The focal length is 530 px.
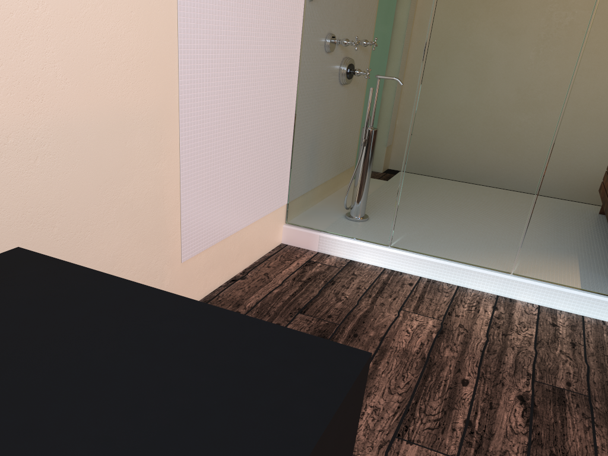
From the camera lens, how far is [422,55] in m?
2.61

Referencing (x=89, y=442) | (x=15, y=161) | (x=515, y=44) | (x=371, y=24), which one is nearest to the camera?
(x=89, y=442)

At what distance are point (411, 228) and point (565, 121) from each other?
93 cm

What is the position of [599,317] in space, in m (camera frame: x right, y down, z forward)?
(1.52, 0.35, 2.70)

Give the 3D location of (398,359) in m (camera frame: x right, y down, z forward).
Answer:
(0.40, 0.47, 2.24)

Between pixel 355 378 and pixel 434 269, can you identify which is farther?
pixel 434 269

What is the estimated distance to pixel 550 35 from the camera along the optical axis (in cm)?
236

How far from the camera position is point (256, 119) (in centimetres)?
260

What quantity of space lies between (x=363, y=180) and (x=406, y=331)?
0.93 m

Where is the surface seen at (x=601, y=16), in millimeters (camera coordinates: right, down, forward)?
(1277, -997, 2260)

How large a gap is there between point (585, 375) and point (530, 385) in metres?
0.29

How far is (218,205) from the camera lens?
248 centimetres

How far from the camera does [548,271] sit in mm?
2737

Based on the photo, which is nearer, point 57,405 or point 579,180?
point 57,405

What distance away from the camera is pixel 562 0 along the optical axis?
2.30 metres

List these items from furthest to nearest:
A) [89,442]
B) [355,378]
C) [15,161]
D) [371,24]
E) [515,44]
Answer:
[371,24]
[515,44]
[15,161]
[355,378]
[89,442]

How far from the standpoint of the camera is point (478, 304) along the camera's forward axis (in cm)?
276

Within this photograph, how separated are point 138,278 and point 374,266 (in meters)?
1.48

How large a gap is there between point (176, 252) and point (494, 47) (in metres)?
1.74

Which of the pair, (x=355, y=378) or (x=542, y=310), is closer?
(x=355, y=378)

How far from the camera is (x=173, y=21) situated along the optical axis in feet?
6.17

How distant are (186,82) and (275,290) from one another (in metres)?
1.15

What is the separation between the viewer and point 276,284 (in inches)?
110
